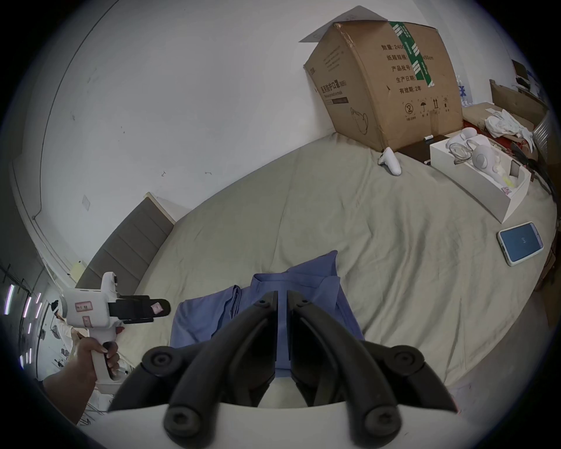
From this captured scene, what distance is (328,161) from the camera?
0.639 m

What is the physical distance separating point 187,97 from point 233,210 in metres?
0.869

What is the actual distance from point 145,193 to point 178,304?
4.125 feet

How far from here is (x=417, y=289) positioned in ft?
0.581

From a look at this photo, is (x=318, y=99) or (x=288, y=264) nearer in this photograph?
(x=288, y=264)

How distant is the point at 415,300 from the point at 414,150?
513mm

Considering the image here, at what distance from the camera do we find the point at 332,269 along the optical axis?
0.846 feet

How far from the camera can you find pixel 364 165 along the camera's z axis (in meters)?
0.482

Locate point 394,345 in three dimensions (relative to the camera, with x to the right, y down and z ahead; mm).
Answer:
(148, 158, 144)

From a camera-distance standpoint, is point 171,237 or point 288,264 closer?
point 288,264

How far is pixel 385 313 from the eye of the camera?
0.183 metres

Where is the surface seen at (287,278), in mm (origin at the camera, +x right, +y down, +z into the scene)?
(12, 96, 286)

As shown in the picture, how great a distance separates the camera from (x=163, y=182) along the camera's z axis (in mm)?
1104

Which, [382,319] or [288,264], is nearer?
[382,319]

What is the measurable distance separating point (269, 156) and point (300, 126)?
0.292 m

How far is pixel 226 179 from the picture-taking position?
1.140m

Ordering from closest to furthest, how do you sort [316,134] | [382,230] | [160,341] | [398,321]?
1. [398,321]
2. [382,230]
3. [160,341]
4. [316,134]

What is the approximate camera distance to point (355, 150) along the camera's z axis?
59.6 cm

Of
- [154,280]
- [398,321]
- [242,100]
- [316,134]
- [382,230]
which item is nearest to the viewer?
[398,321]

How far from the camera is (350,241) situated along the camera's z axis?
0.311 meters

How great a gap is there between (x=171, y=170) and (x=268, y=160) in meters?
0.758

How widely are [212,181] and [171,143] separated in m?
0.438

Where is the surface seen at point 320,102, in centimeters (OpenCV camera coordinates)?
(25.3, -77.9, 84.9)
